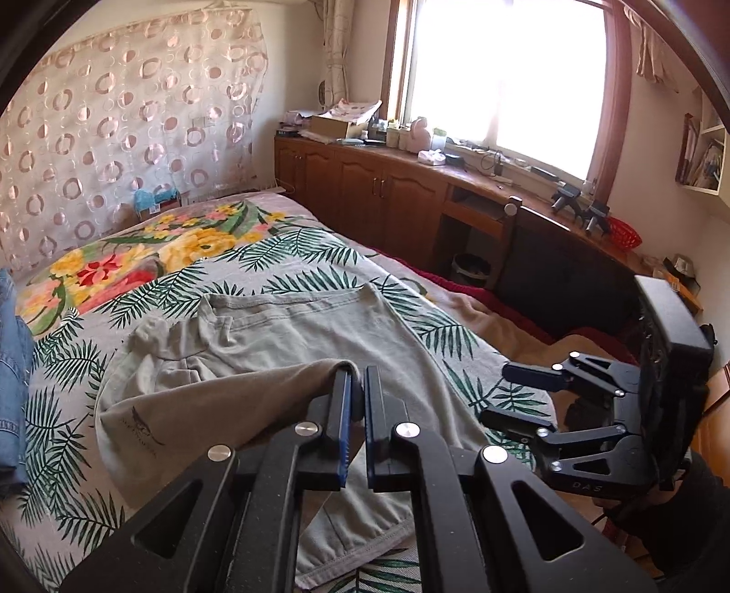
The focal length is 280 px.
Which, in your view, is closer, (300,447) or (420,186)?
(300,447)

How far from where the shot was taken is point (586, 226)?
88.6 centimetres

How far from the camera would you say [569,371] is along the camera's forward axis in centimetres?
18.8

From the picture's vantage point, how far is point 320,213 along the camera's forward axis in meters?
1.822

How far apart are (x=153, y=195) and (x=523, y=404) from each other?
2.044 meters

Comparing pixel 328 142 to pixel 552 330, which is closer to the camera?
pixel 552 330

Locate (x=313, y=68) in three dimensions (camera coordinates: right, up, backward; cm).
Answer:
(-35.5, 188.1, -161.1)

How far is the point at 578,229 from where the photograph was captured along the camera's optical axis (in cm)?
86.7

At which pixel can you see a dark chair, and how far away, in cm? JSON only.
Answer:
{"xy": [548, 283], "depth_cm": 60.2}

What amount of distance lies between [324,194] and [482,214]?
3.437 feet

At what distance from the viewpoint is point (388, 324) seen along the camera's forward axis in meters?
0.317

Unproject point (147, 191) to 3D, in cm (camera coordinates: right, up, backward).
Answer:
(-139.8, 77.0, -136.5)

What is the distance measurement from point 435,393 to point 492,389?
0.067 meters

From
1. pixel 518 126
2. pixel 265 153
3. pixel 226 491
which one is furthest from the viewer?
pixel 265 153

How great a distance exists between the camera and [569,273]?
0.535 meters

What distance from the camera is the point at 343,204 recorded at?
1644 mm

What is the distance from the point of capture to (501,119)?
1.172 metres

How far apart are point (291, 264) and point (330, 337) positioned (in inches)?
5.77
